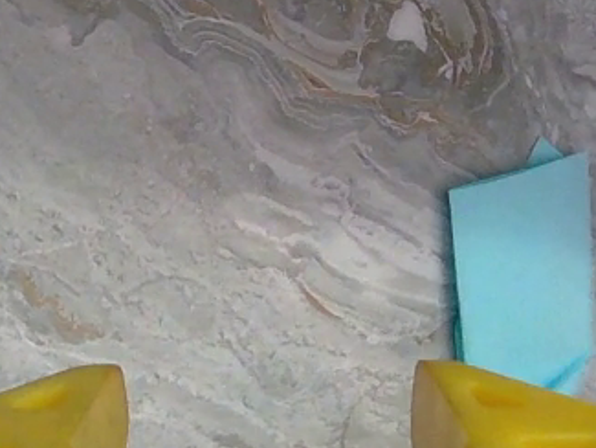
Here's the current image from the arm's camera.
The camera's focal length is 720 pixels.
Input: What lateral offset do the fingertips have to make up to be aligned with the blue paper at pixel <523, 245>?
Output: Around 11.7 centimetres to the right.
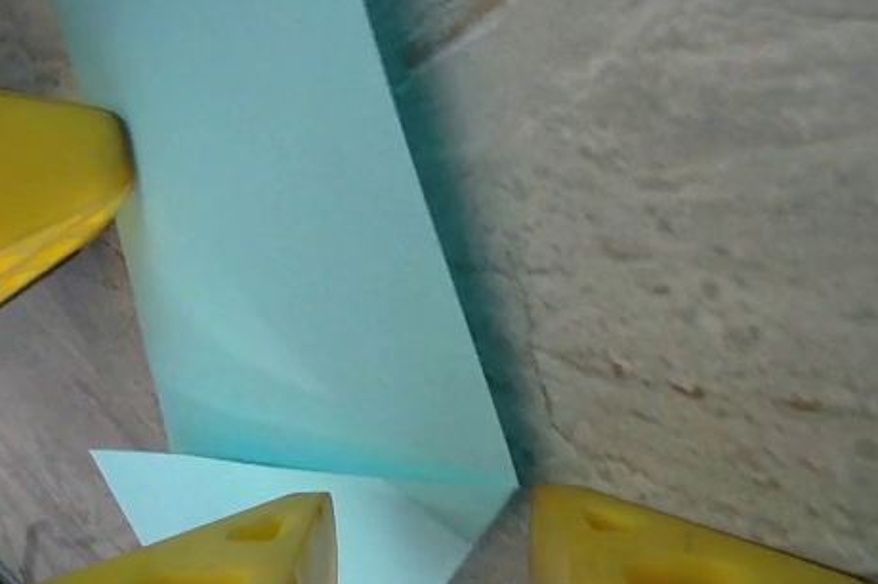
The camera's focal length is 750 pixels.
Input: What lateral offset do the fingertips have to make up to be aligned with the paper at pixel <306, 336>?
Output: Around 2.0 centimetres to the left.
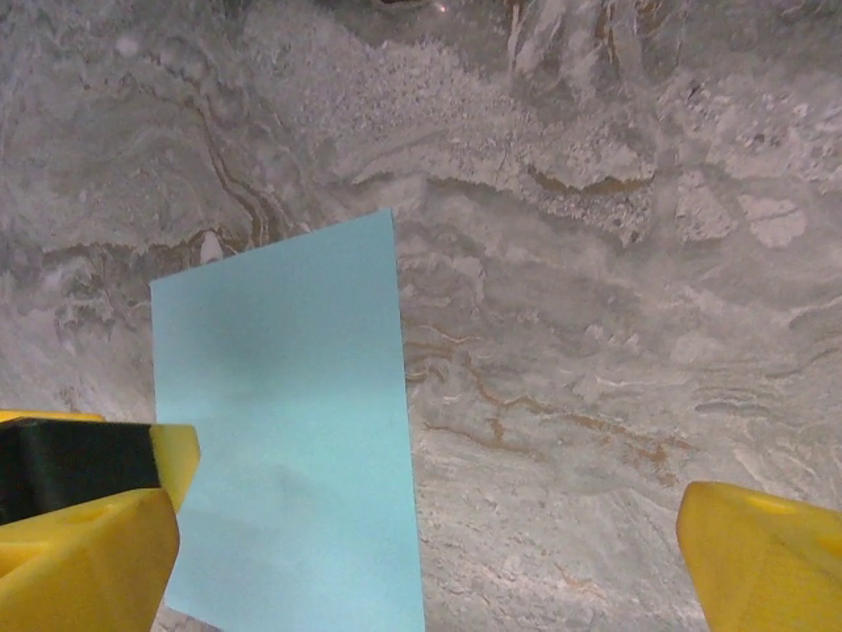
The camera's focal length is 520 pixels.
Input: What lateral offset do the fingertips have to make up to be aligned with the paper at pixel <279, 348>?
Output: Around 6.9 centimetres to the left.
